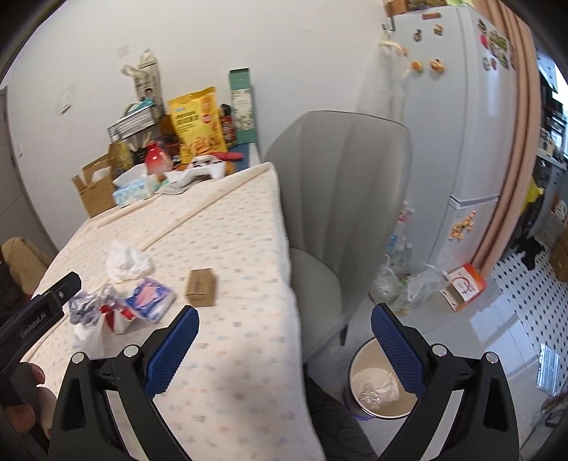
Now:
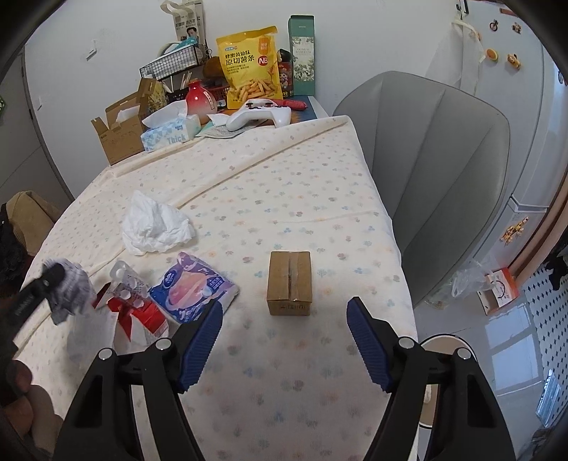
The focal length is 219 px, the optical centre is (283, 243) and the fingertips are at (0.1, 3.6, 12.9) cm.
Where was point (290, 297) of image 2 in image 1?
[196, 292]
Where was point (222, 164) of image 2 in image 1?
[171, 216]
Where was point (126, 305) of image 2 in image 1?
[112, 309]
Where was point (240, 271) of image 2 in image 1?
[178, 285]
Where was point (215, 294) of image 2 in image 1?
[161, 296]
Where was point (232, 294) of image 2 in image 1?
[171, 297]
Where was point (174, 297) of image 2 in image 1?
[139, 301]
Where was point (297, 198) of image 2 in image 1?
[217, 236]
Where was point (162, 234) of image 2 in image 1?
[132, 267]
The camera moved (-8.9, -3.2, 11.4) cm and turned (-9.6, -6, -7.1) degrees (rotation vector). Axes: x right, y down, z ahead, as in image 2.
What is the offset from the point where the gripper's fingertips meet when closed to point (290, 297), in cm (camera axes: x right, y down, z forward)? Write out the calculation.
Match in image 1: (196, 292)
Lens distortion: too large to triangulate
Depth ≈ 14.9 cm
Right of the camera = (x - centre x) · depth / focal length = (290 - 283) · 14.9 / 219 = 0.5 cm
Down from the camera = (y - centre y) · depth / focal length = (297 - 243) · 14.9 / 219 = 3.7 cm
From the fingertips = (right, down, depth) - fingertips = (0.5, 3.7, 14.9) - (0.1, 3.6, 12.9) = (0.4, 0.1, 2.0) cm
Is that point where the fingertips would close? no
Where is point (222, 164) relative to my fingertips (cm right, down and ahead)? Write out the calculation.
Match in image 1: (171, 216)
Lens distortion: too large to triangulate
Depth ≈ 31.7 cm
Right of the camera ≈ -9.7 cm
Down from the camera ≈ -12.5 cm
From the fingertips = (right, down, depth) - fingertips = (-9.7, -12.5, 31.7) - (0.1, 3.6, 12.9) = (-9.8, -16.1, 18.8) cm
Is that point where the fingertips would close? no
